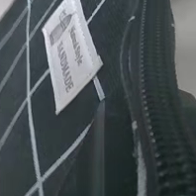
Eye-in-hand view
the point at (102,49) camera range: 0.131 metres
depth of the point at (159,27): 0.086 metres
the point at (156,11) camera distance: 0.091 metres
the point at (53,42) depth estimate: 0.168 metres
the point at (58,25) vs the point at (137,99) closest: the point at (137,99)
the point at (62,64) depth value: 0.154 metres
